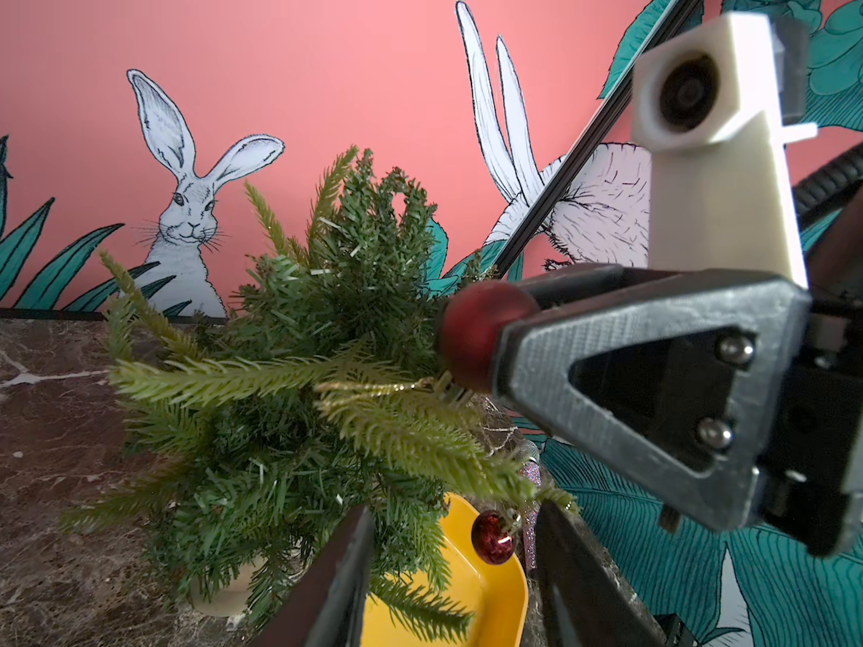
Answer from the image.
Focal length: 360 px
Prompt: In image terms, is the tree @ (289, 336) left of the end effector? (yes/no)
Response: Yes

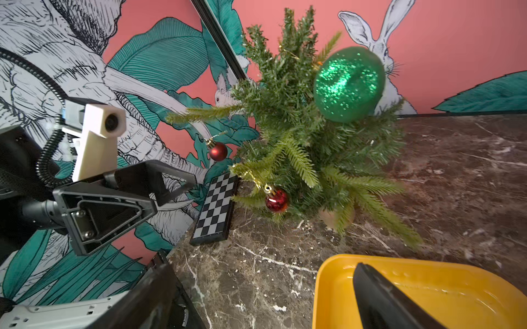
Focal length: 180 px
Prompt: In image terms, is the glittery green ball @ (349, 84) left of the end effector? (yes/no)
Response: No

